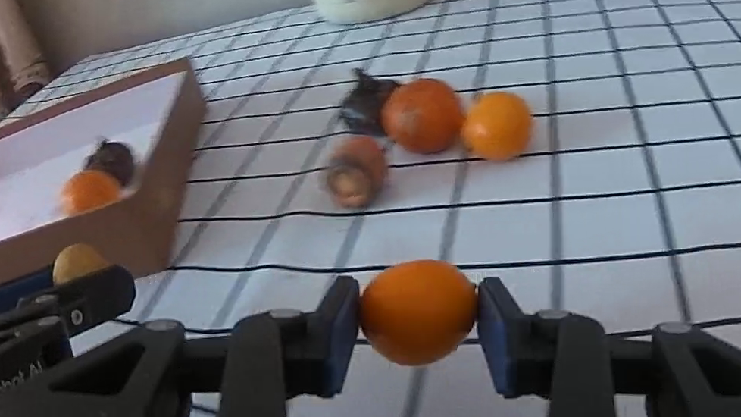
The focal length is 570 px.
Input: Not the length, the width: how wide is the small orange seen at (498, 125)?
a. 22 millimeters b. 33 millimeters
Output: b
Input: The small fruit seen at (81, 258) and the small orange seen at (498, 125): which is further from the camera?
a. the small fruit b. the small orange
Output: b
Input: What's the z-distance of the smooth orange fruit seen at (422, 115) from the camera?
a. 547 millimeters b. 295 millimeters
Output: b
